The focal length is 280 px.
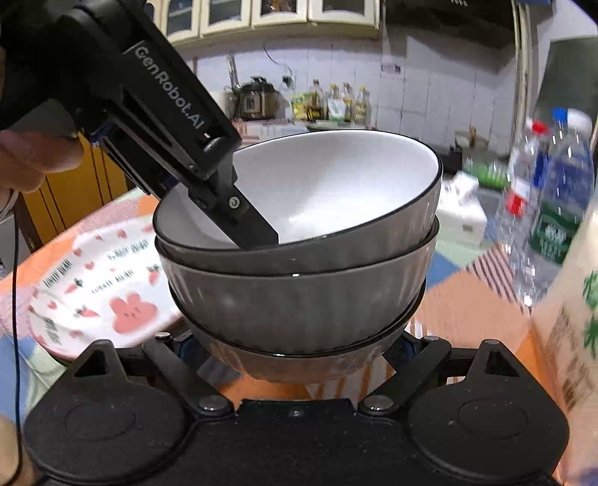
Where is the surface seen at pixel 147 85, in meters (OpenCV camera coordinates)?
(-0.047, -0.056, 0.068)

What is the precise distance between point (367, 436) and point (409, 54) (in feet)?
6.00

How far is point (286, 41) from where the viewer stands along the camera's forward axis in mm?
1366

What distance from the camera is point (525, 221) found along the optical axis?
290mm

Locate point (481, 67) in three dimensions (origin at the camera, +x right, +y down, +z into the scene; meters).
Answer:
(1.121, -1.149, 1.079)

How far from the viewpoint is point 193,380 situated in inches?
2.55

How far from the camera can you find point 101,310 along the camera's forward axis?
0.21m

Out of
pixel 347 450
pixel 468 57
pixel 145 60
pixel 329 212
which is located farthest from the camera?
pixel 468 57

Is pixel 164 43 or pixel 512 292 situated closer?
pixel 164 43

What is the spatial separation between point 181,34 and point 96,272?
1.85 meters

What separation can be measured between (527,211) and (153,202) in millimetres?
621

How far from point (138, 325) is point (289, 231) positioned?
0.15 meters

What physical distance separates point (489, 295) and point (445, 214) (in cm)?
14.4

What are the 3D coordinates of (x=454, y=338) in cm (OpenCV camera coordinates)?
(14.5, 7.1, 21.5)

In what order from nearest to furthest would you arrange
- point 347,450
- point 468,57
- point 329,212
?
1. point 347,450
2. point 329,212
3. point 468,57

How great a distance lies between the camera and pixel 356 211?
0.15 metres

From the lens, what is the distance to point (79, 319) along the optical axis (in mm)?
197

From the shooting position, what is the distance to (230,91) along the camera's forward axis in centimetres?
146.8

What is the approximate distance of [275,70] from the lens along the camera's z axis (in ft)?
4.91

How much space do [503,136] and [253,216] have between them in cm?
184.1

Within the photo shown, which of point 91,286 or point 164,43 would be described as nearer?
point 164,43

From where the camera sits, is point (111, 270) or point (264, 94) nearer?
point (111, 270)

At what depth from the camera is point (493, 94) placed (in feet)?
3.74
